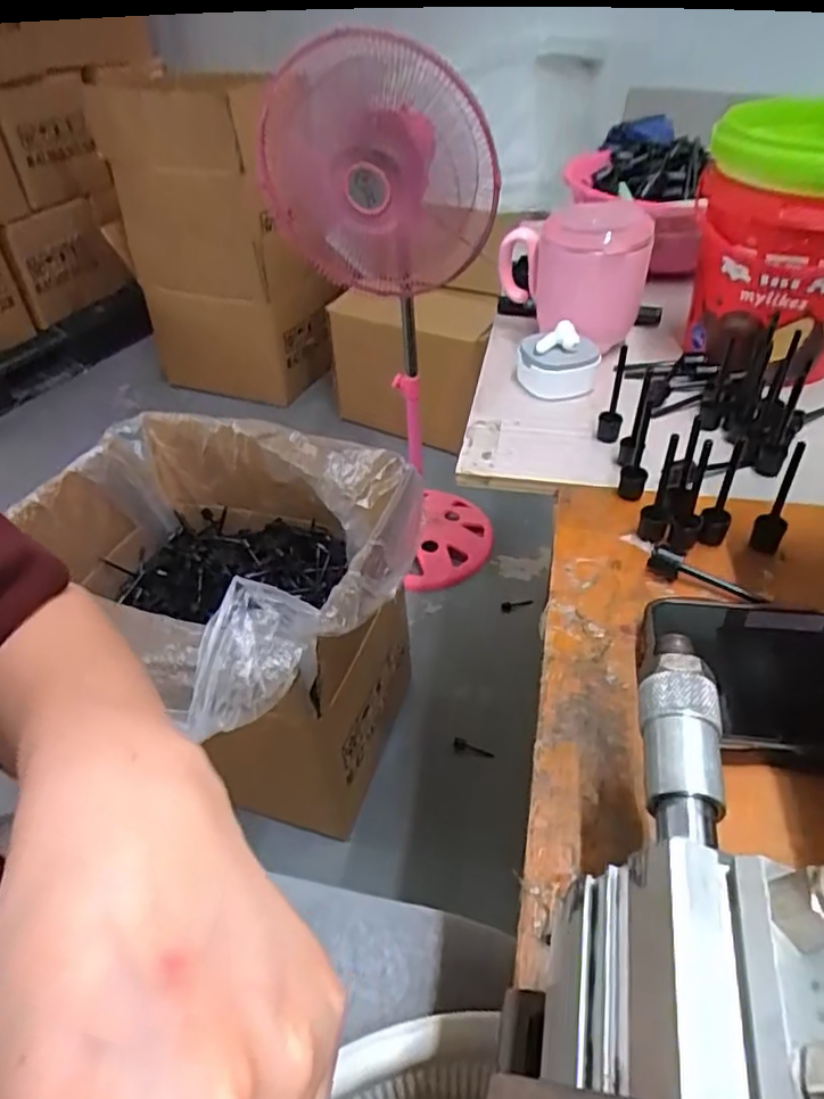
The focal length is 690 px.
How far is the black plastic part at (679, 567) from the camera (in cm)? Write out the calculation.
Endpoints: (653, 547), (766, 604)
Physical size ≈ 6.3 cm
Apparent size = √((766 - 653)² + (604 - 547)²) = 127 px
Depth = focal length × physical size / apparent size = 690 × 6.3 / 127 = 34.2 cm
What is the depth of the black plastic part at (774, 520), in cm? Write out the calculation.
Endpoints: (805, 443), (756, 553)
Physical size ≈ 6.0 cm
Apparent size = √((805 - 756)² + (553 - 443)²) = 120 px
Depth = focal length × physical size / apparent size = 690 × 6.0 / 120 = 34.5 cm
